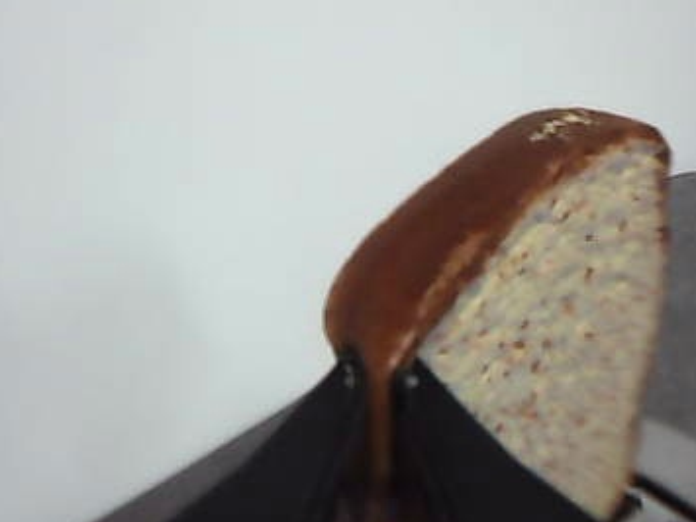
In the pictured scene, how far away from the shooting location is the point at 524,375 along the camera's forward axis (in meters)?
0.159

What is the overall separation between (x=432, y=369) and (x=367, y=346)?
0.043 feet

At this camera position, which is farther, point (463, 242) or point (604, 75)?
point (604, 75)

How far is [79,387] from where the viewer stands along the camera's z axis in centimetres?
73.4

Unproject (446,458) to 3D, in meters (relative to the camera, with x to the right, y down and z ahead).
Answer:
(0.011, 0.021, 0.098)

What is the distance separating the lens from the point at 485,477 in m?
0.093

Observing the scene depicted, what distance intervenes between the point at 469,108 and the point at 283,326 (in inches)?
11.05

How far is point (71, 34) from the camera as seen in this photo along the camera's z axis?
0.622m

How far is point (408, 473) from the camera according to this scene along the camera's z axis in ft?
0.350

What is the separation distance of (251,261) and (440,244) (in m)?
0.666

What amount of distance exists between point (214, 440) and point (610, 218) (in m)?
0.721

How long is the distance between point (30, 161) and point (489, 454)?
59.9 cm

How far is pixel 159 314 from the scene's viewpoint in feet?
2.465

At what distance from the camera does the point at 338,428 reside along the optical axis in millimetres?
106

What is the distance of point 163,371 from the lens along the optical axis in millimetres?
777

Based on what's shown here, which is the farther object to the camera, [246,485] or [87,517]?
[87,517]

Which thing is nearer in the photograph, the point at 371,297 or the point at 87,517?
the point at 371,297

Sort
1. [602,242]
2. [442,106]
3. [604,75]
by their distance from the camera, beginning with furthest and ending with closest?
1. [604,75]
2. [442,106]
3. [602,242]

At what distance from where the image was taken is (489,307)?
14.0 centimetres

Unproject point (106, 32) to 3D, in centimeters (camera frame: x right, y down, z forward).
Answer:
(-17.2, -16.4, 63.5)

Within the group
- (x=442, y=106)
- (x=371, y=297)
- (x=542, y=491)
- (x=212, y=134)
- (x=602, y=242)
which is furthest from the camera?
(x=442, y=106)

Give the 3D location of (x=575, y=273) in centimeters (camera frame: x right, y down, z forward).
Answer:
(4.1, 0.2, 16.1)

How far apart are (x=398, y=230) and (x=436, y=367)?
21 mm
